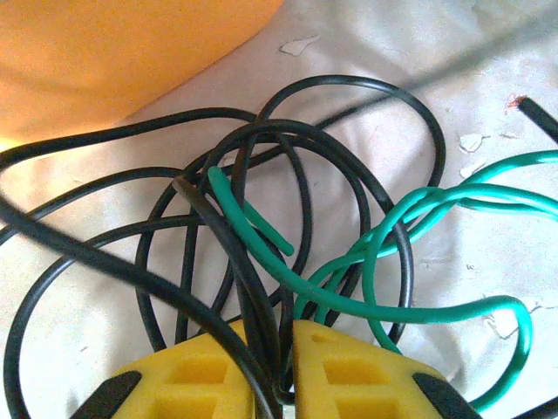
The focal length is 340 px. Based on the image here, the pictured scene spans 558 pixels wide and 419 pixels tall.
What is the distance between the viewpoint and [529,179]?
11.6 cm

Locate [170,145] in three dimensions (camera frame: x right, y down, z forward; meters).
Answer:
(-0.035, -0.023, 0.118)

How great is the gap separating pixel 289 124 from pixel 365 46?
0.197ft

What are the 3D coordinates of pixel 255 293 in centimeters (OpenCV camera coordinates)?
(-0.3, 1.5, 6.2)

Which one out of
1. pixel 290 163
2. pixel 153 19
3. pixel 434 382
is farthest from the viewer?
pixel 290 163

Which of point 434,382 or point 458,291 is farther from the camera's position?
point 458,291

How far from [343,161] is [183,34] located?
0.207ft

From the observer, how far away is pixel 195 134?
11.9cm

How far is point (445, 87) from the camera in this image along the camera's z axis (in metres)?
0.125

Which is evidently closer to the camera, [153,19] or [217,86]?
[153,19]

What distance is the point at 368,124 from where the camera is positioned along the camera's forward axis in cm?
12.1

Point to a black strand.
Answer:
[217,231]

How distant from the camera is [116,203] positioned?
11.2 cm

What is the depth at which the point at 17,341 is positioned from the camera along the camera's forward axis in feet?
0.316

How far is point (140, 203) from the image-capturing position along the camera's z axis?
112mm

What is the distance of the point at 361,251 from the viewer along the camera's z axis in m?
0.096

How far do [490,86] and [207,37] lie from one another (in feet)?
0.340

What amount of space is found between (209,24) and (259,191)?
5.6 cm
